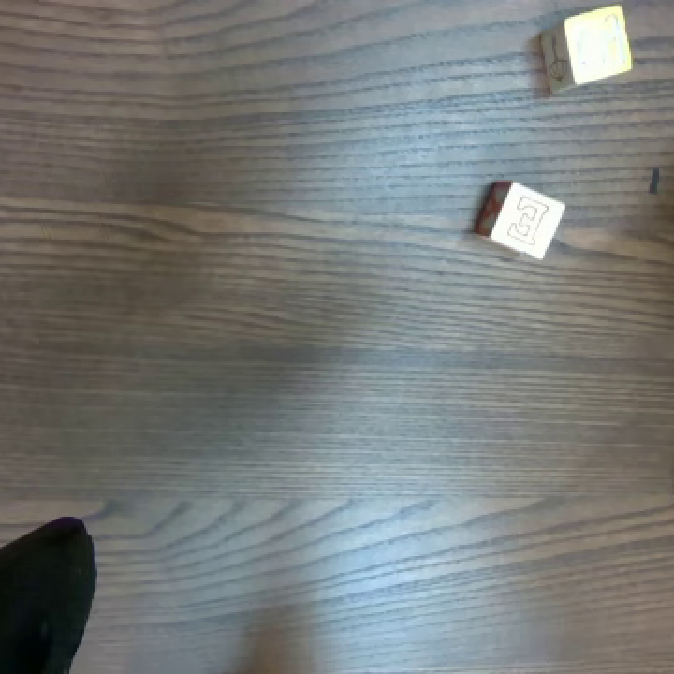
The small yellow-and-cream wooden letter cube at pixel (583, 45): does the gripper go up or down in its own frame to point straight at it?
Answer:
Up.
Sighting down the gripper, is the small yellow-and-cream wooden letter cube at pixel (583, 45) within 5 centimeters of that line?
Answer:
Nope.
